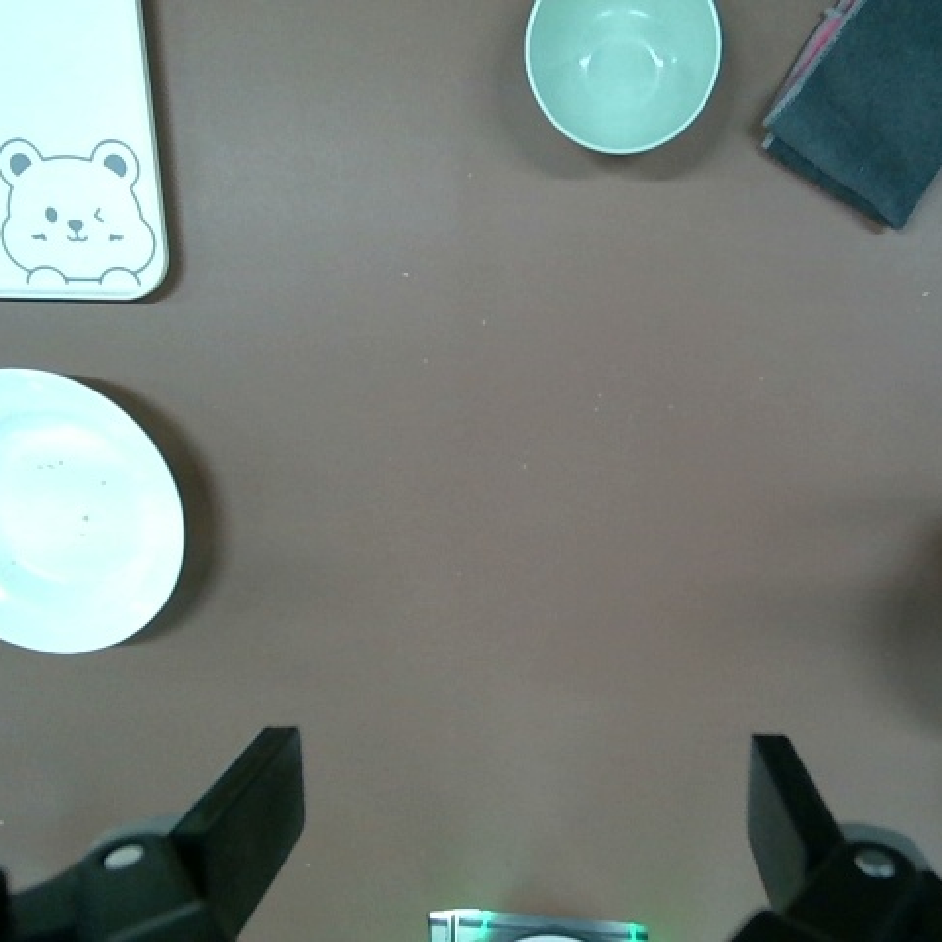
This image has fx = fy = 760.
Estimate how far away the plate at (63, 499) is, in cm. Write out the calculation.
Physical span ≈ 21.7 cm
Edge pixels: (66, 379), (66, 652)
Span in the image = 652 - 379 = 273 px
Distance from the camera = focal length · physical span / span in the image = 760 · 21.7 / 273 = 60.4 cm
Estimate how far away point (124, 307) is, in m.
0.566
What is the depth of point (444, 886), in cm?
66.8
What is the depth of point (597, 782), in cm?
63.7
